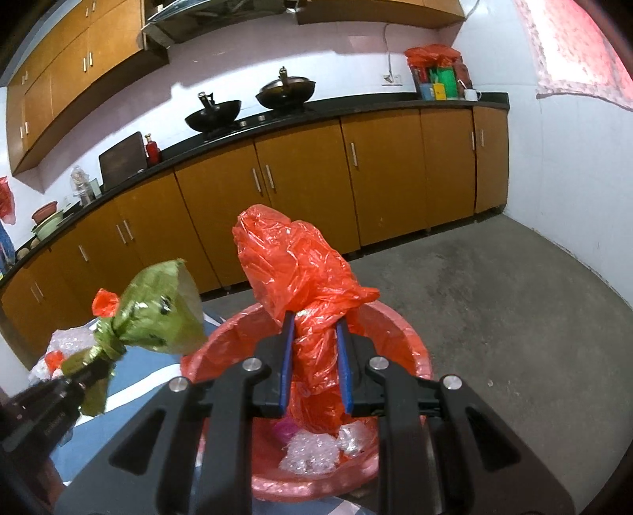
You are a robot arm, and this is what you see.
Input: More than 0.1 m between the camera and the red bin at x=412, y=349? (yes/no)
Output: yes
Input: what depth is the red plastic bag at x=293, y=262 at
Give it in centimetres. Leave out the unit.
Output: 12.7
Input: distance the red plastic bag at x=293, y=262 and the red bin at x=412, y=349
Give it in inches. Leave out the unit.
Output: 7.0
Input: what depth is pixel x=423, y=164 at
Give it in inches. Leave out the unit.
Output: 41.9
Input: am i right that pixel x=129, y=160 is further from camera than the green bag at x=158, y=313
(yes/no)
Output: yes
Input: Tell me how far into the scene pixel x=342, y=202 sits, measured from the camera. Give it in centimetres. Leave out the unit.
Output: 110.2
